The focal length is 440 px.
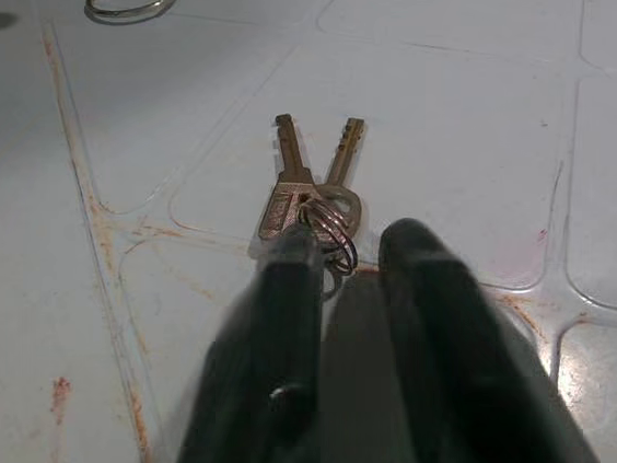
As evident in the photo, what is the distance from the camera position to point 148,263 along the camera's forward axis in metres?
0.120

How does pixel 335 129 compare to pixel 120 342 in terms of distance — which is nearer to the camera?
pixel 120 342

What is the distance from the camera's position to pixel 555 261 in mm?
114

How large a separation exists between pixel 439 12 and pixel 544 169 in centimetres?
9.7

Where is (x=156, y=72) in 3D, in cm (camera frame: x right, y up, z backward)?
(-5.8, 6.0, -16.8)

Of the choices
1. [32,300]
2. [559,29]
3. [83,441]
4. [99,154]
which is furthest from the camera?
[559,29]

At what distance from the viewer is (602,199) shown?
125mm

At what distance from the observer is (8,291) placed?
118mm

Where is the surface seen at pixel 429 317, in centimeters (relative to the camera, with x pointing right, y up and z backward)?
(1.8, -1.3, -6.8)

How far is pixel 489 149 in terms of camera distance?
0.451 feet

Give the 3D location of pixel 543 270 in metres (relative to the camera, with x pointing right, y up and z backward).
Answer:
(0.060, -0.010, -0.113)

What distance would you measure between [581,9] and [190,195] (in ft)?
0.626

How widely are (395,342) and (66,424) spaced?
72 millimetres

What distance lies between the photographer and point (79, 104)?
0.160 meters

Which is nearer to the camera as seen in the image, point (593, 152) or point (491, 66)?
point (593, 152)

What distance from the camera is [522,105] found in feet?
0.495

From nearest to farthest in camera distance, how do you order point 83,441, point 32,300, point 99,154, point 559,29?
point 83,441
point 32,300
point 99,154
point 559,29

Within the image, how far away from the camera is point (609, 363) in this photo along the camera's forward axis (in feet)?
0.327

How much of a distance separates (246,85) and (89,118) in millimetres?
56

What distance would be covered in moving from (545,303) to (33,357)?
123mm

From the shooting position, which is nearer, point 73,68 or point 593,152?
point 593,152

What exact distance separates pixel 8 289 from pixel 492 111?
155mm

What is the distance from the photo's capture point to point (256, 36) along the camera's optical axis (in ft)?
0.584
